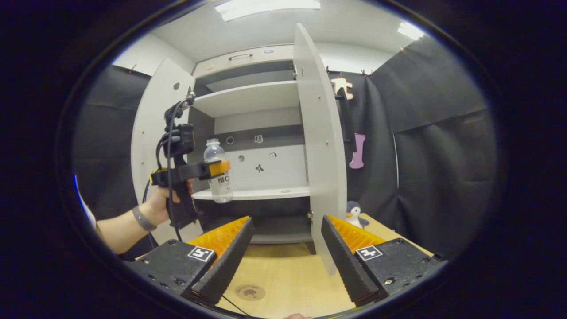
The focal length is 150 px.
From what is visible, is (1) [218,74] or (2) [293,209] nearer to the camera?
(1) [218,74]

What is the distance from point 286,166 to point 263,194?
0.753 feet

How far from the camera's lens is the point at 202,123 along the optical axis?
1.565ft

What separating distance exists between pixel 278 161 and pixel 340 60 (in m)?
1.144

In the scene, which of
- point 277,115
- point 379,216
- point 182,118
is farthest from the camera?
point 379,216

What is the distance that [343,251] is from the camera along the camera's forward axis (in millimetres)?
76

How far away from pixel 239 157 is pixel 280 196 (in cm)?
31.3

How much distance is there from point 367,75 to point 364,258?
1306mm

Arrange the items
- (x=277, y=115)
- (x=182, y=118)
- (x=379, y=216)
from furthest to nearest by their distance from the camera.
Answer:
1. (x=379, y=216)
2. (x=277, y=115)
3. (x=182, y=118)

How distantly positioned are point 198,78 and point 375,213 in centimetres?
132.1

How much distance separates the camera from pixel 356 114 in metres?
0.808

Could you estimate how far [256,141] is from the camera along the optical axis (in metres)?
0.589

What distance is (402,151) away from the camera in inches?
26.45

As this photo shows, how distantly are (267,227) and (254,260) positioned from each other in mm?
170

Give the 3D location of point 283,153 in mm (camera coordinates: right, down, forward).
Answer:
(-3, -43, 589)

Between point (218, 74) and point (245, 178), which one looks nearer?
point (218, 74)

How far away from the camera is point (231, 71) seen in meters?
0.392

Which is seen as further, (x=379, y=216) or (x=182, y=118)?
(x=379, y=216)

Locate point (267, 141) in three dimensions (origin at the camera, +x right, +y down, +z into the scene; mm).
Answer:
(-72, -100, 588)

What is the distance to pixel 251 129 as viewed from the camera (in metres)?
0.586

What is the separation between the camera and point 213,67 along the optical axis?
363 mm

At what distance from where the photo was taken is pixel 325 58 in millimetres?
858

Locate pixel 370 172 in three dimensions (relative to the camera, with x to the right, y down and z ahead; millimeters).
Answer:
(561, 68, 805)
